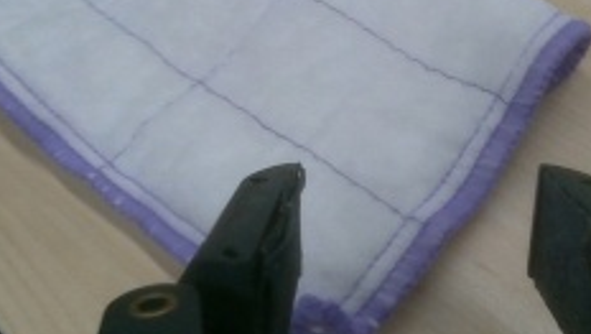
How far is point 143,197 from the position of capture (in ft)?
0.565

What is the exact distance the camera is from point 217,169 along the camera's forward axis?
0.172 meters

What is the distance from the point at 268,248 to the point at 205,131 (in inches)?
4.29

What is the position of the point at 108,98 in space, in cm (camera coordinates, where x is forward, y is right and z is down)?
(19.5, -6.2, -2.3)

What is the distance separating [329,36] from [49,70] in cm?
10.0

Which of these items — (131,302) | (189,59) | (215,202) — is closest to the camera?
(131,302)

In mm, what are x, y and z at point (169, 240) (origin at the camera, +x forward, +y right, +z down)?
(162, -35, 21)

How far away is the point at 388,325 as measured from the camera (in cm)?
13.8

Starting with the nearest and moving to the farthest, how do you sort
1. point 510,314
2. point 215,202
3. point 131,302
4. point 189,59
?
1. point 131,302
2. point 510,314
3. point 215,202
4. point 189,59

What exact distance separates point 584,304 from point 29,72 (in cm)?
19.6

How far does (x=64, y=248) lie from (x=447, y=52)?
13.1 cm

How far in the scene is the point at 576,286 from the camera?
0.079 metres

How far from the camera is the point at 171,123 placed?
7.25 inches

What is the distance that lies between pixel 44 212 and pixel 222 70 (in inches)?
2.78

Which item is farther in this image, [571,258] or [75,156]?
[75,156]

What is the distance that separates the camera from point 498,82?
6.47 inches

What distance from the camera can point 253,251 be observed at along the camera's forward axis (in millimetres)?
73

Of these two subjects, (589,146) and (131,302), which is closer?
(131,302)

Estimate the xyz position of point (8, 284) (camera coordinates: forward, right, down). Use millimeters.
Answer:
(168, -81, 34)

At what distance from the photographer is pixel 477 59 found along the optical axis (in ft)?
0.559

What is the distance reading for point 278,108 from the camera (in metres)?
0.178
